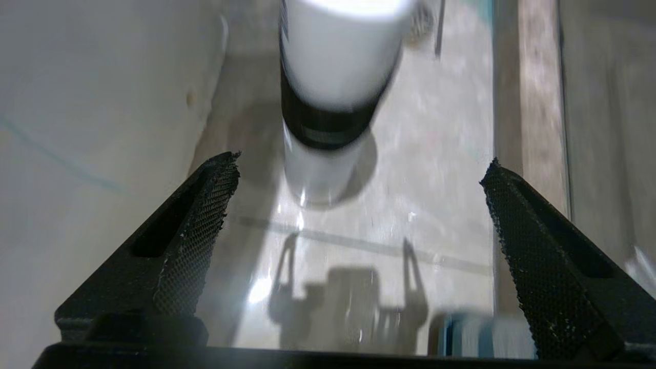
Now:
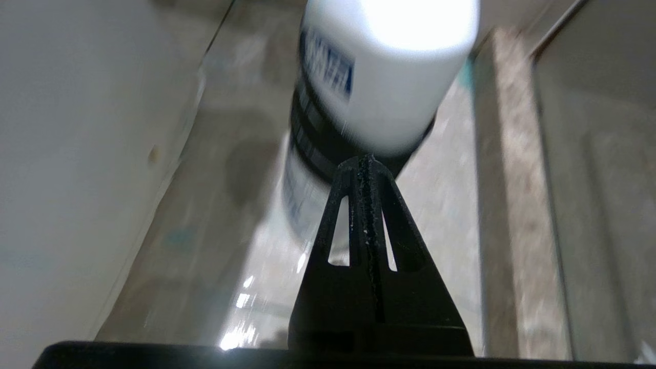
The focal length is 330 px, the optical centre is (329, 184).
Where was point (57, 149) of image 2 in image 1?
[115, 87]
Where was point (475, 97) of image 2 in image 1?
[495, 32]
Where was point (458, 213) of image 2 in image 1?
[474, 147]
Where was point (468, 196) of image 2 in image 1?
[485, 131]
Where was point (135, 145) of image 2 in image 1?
[174, 87]
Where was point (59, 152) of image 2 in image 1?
[118, 90]
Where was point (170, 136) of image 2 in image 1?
[202, 79]
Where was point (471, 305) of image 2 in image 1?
[483, 230]
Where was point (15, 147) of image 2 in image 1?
[86, 83]
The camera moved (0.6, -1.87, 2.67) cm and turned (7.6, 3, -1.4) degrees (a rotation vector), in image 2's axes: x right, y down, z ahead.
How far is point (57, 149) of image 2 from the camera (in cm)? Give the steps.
In image 1: (115, 87)
Lens distortion: small
Without the rotation = (115, 87) rotated by (-7.6, -3, 1.4) degrees = (99, 125)
Disparity in x = 99 − 57 = 42 px
Pixels from centre = 99 − 329 = -230 px
Depth = (focal length × move right − pixels from centre × move ahead) ÷ disparity = (330 × 0.6 − (-230) × 2.67) ÷ 42 = (198 − (-614.1)) ÷ 42 = 812.1 ÷ 42 = 19.3 cm
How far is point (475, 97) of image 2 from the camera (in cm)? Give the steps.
In image 1: (495, 32)
Lens distortion: small
Without the rotation = (495, 32) rotated by (-7.6, -3, 1.4) degrees = (469, 89)
Disparity in y = 89 − 97 = -8 px, too small to triangulate
Depth ≈ 41.5 cm
